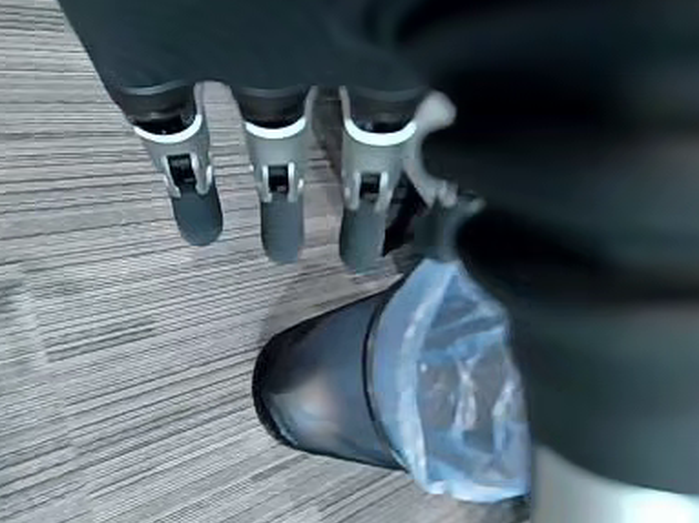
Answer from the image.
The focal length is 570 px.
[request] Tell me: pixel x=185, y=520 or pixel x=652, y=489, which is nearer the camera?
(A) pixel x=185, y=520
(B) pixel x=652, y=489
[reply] B
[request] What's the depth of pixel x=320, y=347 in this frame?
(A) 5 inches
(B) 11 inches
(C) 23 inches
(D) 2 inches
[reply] C
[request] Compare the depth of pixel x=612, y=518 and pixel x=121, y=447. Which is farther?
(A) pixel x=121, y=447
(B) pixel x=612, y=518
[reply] A
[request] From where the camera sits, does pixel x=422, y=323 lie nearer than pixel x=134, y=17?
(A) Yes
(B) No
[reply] B
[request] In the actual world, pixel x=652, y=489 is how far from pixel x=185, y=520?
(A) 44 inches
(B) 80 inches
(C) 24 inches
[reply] C
